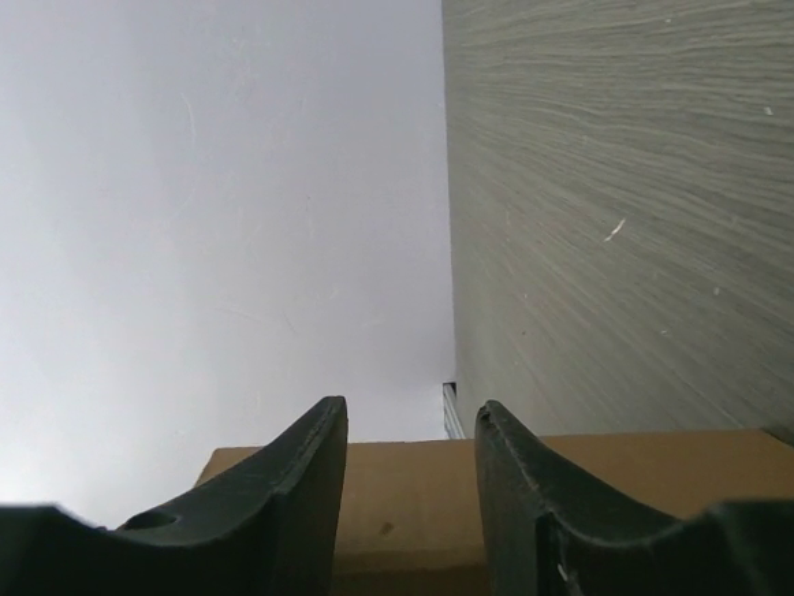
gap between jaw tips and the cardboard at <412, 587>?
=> The gap is 1.7in.
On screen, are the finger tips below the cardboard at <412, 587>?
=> No.
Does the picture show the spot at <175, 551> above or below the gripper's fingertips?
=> In the picture, the spot at <175, 551> is below the gripper's fingertips.
